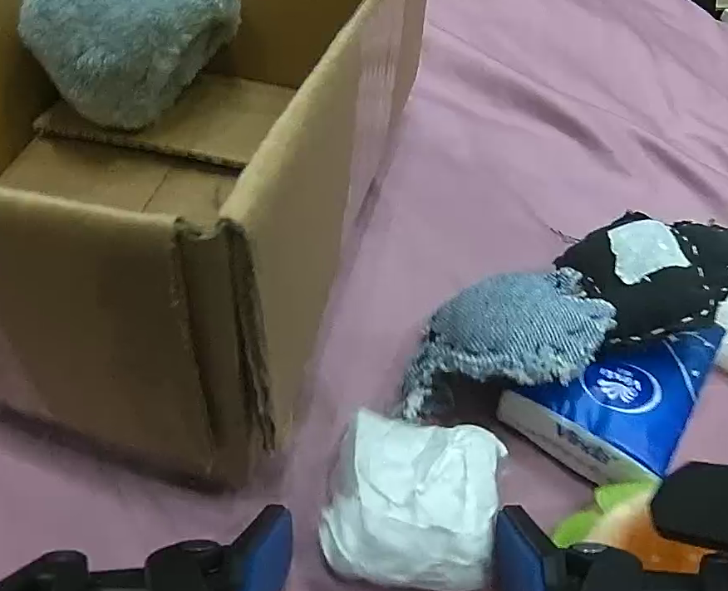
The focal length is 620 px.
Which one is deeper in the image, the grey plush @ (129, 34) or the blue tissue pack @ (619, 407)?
That would be the grey plush.
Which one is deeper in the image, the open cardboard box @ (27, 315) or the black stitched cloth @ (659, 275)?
That would be the black stitched cloth.
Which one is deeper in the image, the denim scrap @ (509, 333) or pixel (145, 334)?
That would be the denim scrap @ (509, 333).
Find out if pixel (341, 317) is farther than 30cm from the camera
No
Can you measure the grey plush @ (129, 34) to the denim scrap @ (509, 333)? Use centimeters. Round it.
I get 15cm.
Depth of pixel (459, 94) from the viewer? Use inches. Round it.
It's roughly 11in from the lens.
